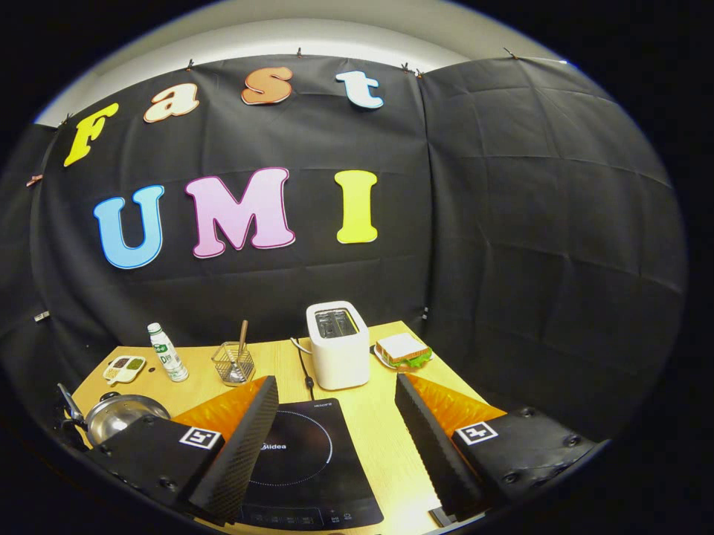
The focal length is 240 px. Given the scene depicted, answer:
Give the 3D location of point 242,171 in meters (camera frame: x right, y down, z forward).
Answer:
(-0.396, -0.395, 0.714)

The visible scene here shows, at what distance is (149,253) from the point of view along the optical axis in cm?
61.6

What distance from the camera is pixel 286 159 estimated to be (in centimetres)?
77.0

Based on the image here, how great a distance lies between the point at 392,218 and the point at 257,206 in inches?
21.17

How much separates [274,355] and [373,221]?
26.50 inches

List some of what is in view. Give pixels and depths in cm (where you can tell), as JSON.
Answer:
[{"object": "sandwich", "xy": [403, 349], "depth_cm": 57.3}, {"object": "cooktop", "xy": [295, 461]}, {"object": "pot", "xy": [120, 416]}]

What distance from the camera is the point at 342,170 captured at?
860mm

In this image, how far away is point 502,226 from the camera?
31.18 inches

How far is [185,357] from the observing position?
590 mm

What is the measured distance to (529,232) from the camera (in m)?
0.700

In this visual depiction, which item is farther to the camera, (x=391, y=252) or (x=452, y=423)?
(x=391, y=252)

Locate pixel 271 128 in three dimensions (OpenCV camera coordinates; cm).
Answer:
(-30.9, -60.8, 71.9)

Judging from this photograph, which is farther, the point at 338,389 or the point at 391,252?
the point at 391,252

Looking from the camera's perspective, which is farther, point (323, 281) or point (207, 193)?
point (323, 281)

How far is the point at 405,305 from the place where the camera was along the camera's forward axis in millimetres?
1077

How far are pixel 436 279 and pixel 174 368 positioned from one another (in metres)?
1.087

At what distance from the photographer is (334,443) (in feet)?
0.956

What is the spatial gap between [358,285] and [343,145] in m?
0.655
